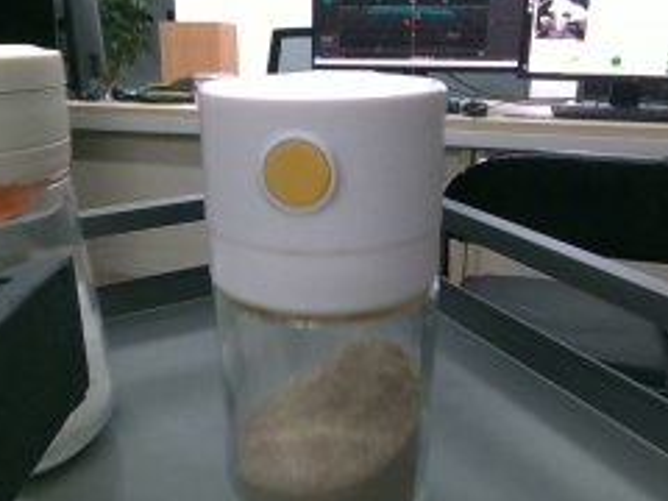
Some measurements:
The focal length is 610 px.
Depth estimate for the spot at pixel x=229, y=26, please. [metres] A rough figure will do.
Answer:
3.99 m
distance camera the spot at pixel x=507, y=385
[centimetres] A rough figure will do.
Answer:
29 cm
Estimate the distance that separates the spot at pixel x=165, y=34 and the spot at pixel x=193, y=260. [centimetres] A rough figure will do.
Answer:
276 cm
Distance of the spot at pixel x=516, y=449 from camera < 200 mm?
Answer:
no
